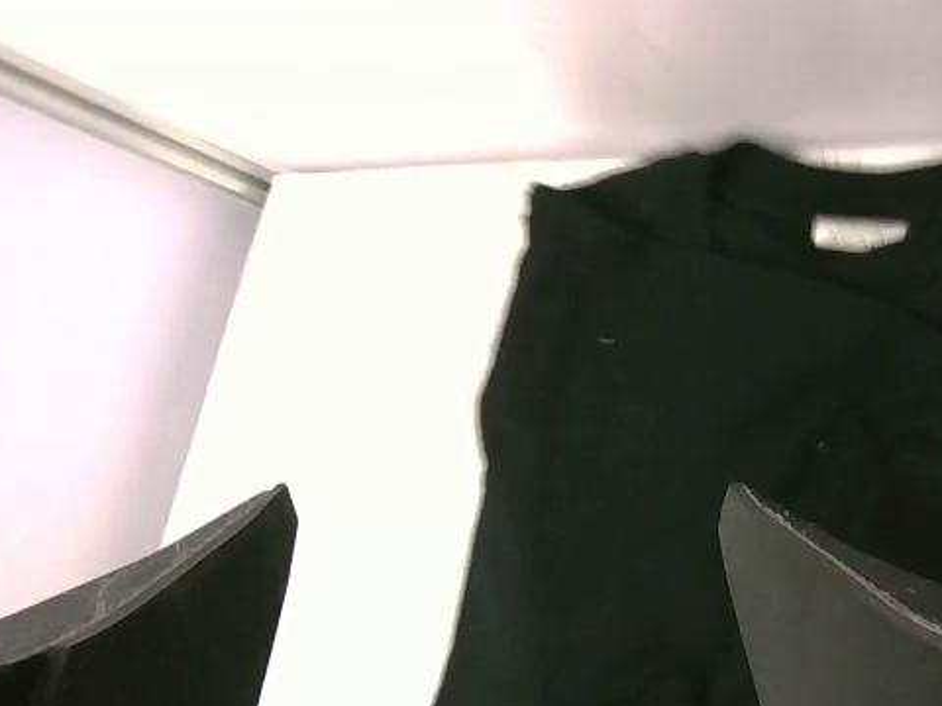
Prompt: Teleop check — nudging the hand 30 centimeters forward, would it still be short of the small white label located at (x=835, y=234)?
1: No 2: Yes
Response: 1

Prompt: How far should the end effector advance along its axis to be level with the black cloth located at (x=931, y=393)?
1: 30 centimeters 2: 17 centimeters 3: 9 centimeters
Response: 3

Prompt: The gripper must shift which way to line up with the black cloth located at (x=931, y=393), left or right?
1: left 2: right
Response: 2

Prompt: distance left right from fingers to the small white label located at (x=835, y=234)?
1: 13 centimeters to the right 2: 13 centimeters to the left
Response: 1

